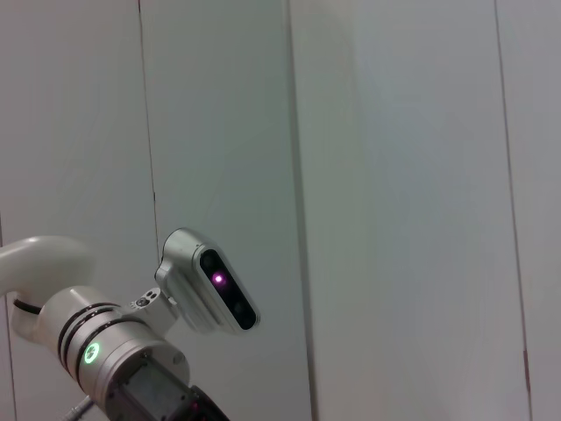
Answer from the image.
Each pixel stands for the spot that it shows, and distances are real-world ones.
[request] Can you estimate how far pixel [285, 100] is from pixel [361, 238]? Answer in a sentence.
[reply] Pixel [285, 100] lies at a distance from pixel [361, 238] of about 452 millimetres.
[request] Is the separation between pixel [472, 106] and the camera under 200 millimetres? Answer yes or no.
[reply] No
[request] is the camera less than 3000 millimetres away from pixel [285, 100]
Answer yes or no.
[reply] Yes
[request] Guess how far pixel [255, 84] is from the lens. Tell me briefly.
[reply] Measured from the camera, pixel [255, 84] is 1197 millimetres away.
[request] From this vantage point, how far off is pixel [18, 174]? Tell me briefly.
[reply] Pixel [18, 174] is at a depth of 1105 millimetres.
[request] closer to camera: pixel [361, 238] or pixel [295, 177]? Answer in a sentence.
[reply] Comparing pixel [361, 238] with pixel [295, 177], the nearer to the camera is pixel [361, 238].
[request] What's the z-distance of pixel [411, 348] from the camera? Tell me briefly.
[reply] The distance from the camera to pixel [411, 348] is 789 millimetres.
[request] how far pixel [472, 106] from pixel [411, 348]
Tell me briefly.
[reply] Pixel [472, 106] and pixel [411, 348] sit about 385 millimetres from each other.
